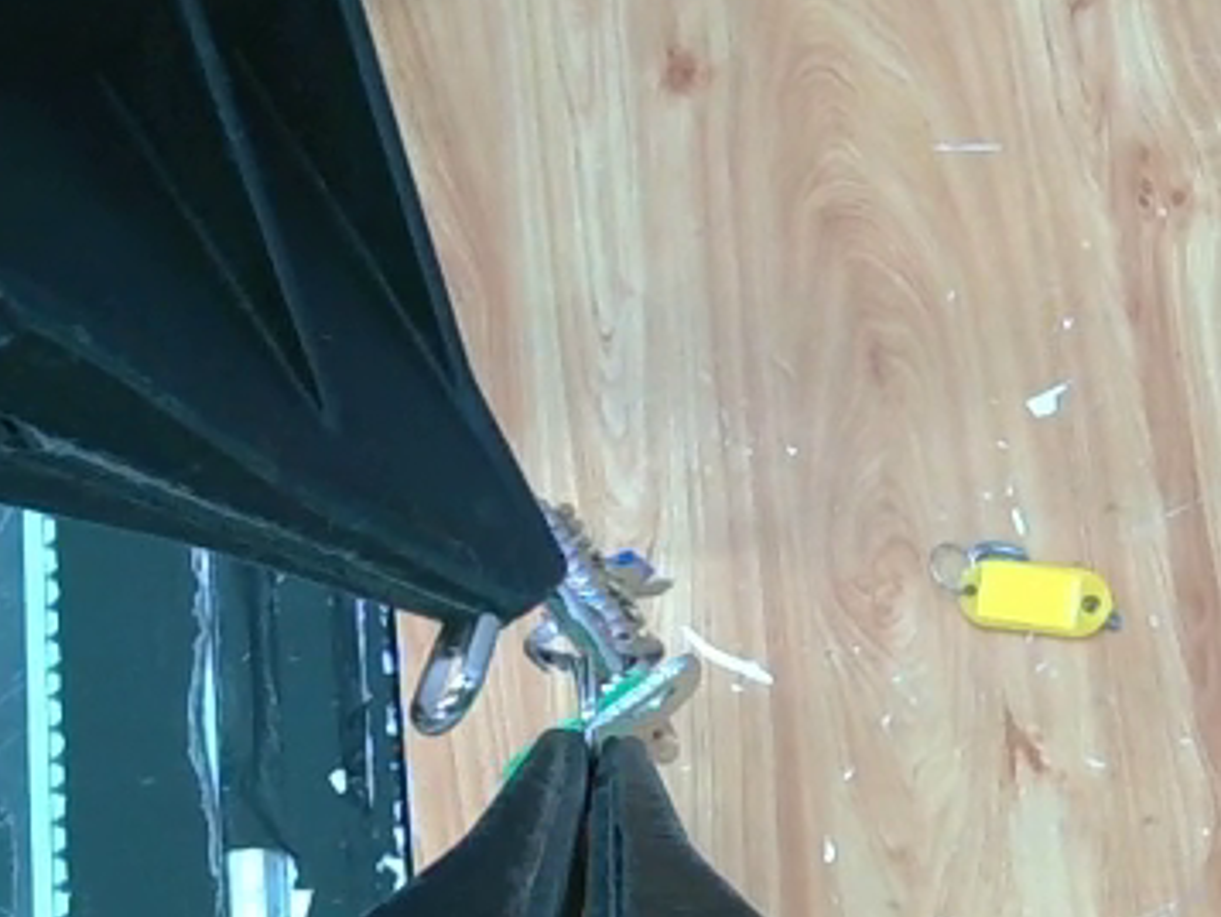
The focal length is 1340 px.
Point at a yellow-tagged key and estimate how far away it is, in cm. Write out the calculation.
Location: (1007, 593)
Edge pixels: (936, 580), (1113, 599)
Span in the image = √((1113 − 936)² + (599 − 580)²) = 178 px
True span ≈ 5.7 cm
Depth = focal length × true span / span in the image = 1340 × 5.7 / 178 = 42.9 cm
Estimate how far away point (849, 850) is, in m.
0.433
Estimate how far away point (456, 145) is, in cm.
47.7
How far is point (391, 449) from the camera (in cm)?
15.2
